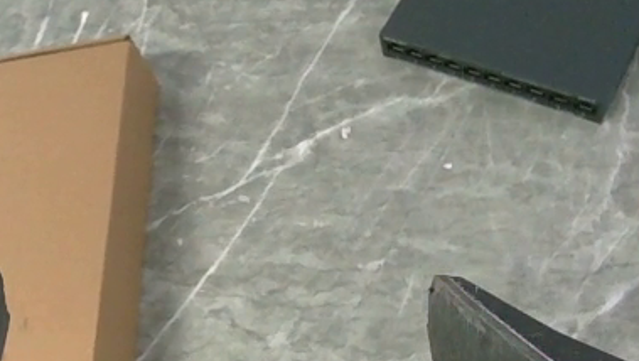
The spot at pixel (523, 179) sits 48.7 centimetres from the camera.
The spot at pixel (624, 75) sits 50.8 centimetres from the camera.
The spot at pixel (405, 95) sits 53.4 centimetres from the camera.
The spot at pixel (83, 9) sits 64.1 centimetres from the camera.
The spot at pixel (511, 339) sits 10.5 centimetres from the camera.
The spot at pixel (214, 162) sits 53.9 centimetres from the camera.
